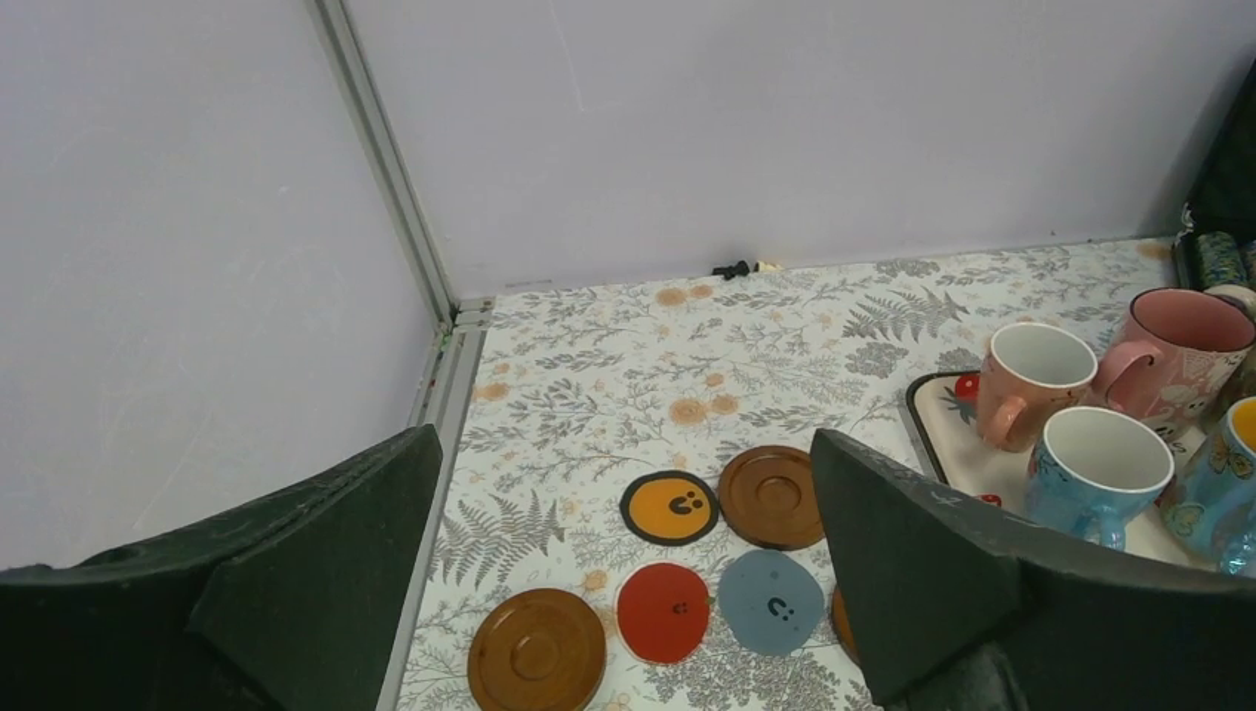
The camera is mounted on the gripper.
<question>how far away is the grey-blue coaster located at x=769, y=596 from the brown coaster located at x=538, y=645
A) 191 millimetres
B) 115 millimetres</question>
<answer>A</answer>
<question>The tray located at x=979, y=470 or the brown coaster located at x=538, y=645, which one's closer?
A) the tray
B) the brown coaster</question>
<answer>B</answer>
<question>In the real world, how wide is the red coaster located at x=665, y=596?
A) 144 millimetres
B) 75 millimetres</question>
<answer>B</answer>
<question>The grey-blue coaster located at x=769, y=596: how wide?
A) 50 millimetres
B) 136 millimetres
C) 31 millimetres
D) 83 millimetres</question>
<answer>D</answer>
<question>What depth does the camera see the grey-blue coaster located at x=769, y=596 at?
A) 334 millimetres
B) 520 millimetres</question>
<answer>B</answer>
